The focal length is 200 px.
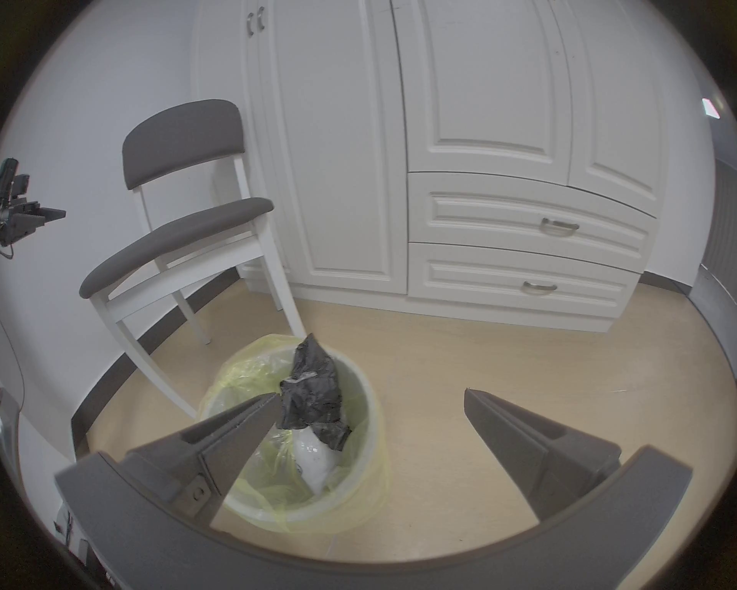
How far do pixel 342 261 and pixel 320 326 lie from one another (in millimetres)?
239

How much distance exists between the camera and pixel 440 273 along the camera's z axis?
558 mm

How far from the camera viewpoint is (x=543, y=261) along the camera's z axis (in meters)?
0.429

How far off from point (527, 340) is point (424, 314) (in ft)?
1.161

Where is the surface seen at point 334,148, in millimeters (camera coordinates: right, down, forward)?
(-88, -382, 443)

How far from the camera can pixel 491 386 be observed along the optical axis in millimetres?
424

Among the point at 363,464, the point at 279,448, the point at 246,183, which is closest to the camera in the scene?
the point at 363,464

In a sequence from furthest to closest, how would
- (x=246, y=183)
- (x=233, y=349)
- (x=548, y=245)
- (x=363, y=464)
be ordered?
(x=233, y=349) → (x=246, y=183) → (x=548, y=245) → (x=363, y=464)

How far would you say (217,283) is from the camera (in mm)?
927

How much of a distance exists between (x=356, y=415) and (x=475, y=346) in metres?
0.451

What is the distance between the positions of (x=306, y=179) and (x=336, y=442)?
0.620 m

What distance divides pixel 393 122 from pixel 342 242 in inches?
14.12

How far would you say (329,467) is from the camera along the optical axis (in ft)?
0.695

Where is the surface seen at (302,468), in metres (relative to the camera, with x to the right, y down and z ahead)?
(-0.089, 0.234, 0.208)

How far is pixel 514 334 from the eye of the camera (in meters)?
0.546

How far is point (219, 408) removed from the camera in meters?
0.210

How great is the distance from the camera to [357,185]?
488 mm

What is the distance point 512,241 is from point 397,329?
0.421 m

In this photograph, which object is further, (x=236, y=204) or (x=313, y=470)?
(x=236, y=204)

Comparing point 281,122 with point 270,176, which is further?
point 270,176

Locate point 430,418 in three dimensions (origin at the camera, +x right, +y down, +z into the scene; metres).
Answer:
(0.138, 0.273, 0.387)

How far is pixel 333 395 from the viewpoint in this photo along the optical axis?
23.5 centimetres

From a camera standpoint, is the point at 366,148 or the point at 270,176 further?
the point at 270,176
